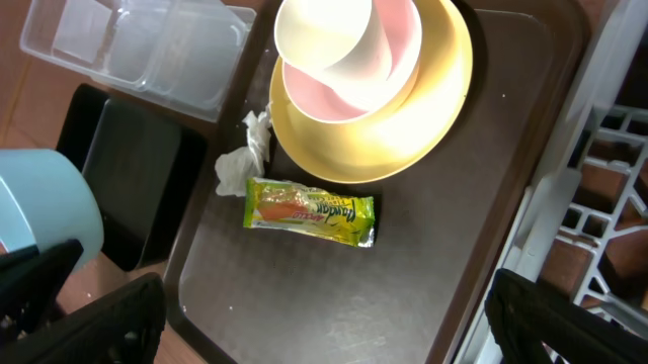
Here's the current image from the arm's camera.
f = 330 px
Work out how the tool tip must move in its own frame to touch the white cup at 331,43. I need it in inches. 0.2 in right, then 2.5 in up, then 6.8 in forward.
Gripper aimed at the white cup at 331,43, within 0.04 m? No.
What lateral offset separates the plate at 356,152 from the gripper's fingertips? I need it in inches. 1.2 in right.
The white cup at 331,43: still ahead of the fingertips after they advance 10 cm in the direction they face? Yes.
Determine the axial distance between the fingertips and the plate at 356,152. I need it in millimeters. 206 mm.
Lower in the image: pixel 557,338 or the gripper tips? Pixel 557,338.
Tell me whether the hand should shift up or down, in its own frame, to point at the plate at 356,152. Down.
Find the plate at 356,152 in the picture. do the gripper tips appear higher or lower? Lower.
